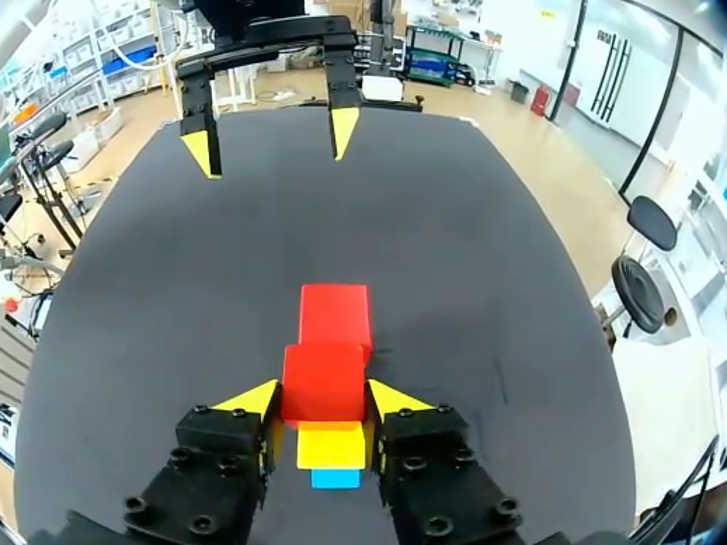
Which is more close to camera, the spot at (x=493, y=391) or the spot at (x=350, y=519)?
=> That's the spot at (x=350, y=519).
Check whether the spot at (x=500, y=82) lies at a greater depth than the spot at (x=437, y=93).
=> Yep
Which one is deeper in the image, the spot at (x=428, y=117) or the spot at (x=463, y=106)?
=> That's the spot at (x=463, y=106).
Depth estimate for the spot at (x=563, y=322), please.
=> Maybe 27.6 centimeters.
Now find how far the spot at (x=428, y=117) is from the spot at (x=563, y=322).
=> 46.5 centimeters
